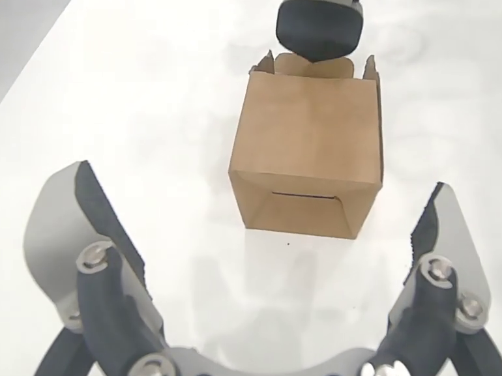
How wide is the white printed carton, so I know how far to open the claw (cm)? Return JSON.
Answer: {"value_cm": null}
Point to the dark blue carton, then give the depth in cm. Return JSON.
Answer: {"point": null, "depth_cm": null}
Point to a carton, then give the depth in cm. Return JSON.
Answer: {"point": [310, 148], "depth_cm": 17.0}
